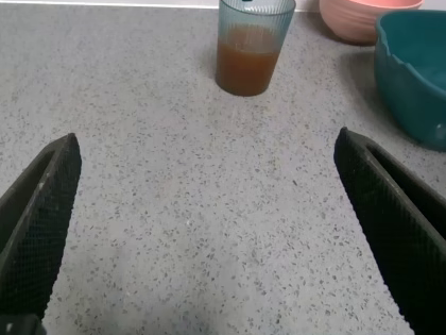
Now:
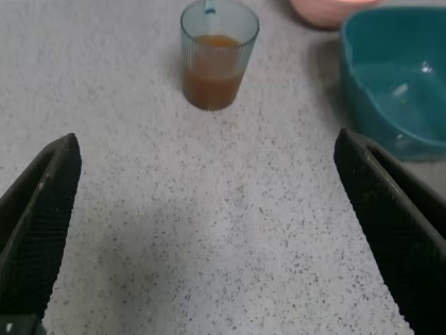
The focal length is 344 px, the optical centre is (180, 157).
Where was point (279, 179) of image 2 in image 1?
[314, 157]
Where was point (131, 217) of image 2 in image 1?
[154, 176]
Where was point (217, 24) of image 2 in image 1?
[253, 9]
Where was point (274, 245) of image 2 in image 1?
[310, 215]
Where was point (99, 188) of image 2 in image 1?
[124, 149]
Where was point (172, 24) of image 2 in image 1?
[207, 31]
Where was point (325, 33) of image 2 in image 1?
[357, 47]
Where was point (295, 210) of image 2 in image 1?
[332, 185]
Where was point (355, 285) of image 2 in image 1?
hidden
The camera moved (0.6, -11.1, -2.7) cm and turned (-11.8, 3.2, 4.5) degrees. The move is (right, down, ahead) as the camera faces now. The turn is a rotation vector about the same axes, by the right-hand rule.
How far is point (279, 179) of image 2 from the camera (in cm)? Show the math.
Match in image 1: (314, 157)
Lens distortion: small
With the camera's turn undone = (314, 157) rotated by (11.8, -3.2, -4.5) degrees = (292, 76)
Disparity in y = 76 - 179 = -103 px
Pixels from centre = 76 - 157 = -81 px
Depth = (focal length · move down - pixels from centre · move ahead) / disparity = (344 · (-11.1) - (-81) · (-2.7)) / (-103) = (-3818.4 - 218.7) / (-103) = -4037.1 / (-103) = 39.2 cm
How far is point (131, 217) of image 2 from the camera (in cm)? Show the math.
Match in image 1: (154, 176)
Lens distortion: small
With the camera's turn undone = (154, 176) rotated by (11.8, -3.2, -4.5) degrees = (133, 107)
Disparity in y = 107 - 217 = -110 px
Pixels from centre = 107 - 157 = -50 px
Depth = (focal length · move down - pixels from centre · move ahead) / disparity = (344 · (-11.1) - (-50) · (-2.7)) / (-110) = (-3818.4 - 135) / (-110) = -3953.4 / (-110) = 35.9 cm
